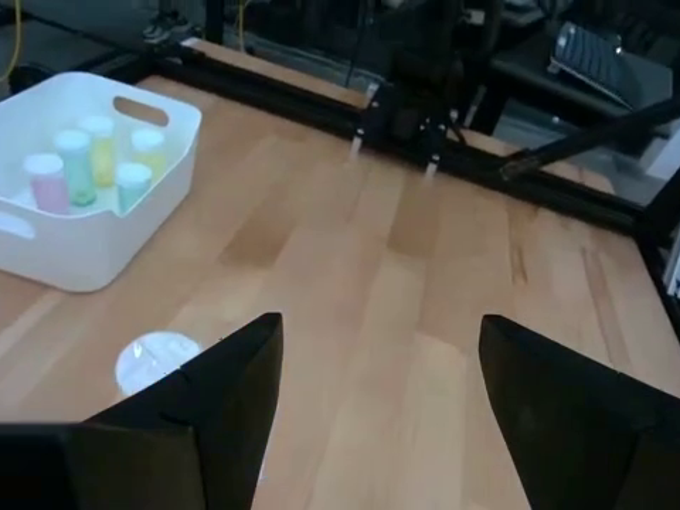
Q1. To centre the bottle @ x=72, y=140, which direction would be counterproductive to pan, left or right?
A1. right

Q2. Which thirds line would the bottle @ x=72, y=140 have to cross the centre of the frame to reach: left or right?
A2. right

